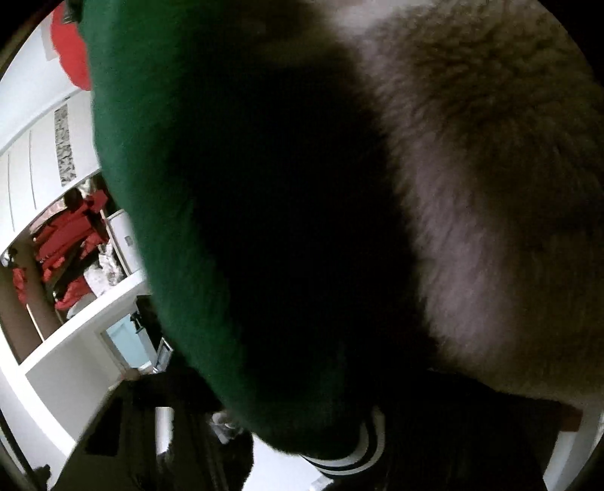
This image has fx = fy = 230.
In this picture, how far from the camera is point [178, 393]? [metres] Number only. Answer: 0.063
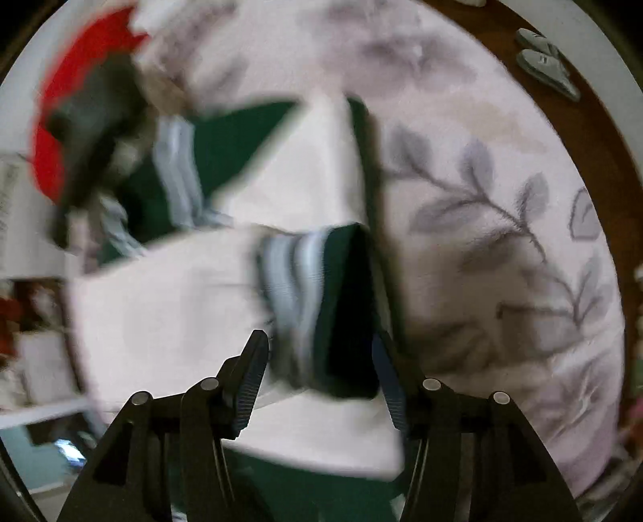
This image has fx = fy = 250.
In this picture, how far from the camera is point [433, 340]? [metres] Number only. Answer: 0.142
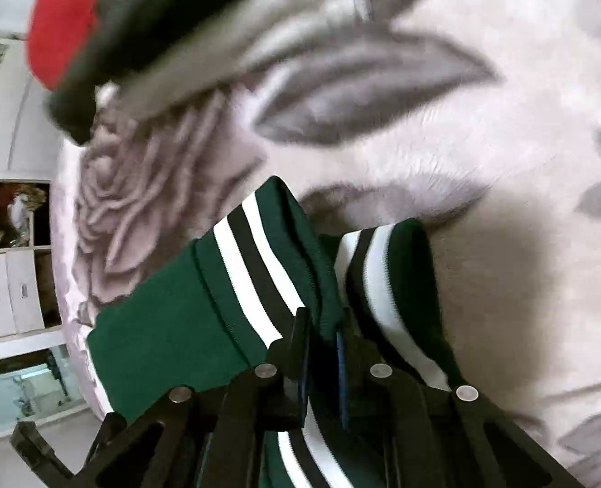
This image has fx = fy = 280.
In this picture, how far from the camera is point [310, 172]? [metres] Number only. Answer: 0.204
